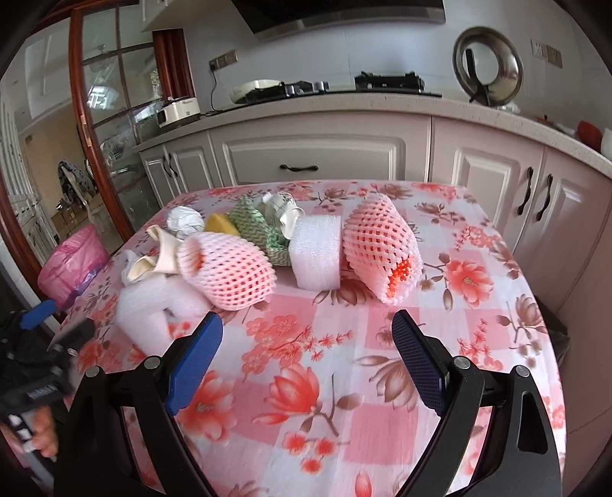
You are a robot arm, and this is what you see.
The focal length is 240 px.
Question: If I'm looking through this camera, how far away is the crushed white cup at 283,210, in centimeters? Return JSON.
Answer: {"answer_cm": 33.6}

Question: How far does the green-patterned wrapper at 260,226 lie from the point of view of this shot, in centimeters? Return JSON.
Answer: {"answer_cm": 25.5}

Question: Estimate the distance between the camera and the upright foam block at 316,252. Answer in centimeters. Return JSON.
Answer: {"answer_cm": 23.6}

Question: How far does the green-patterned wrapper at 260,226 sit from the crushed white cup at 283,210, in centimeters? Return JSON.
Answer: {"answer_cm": 8.8}

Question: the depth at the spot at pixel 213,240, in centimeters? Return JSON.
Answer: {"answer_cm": 20.4}

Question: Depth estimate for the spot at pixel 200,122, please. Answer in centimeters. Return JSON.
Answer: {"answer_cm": 68.1}

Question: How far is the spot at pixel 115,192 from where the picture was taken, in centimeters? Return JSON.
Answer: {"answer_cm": 108.9}

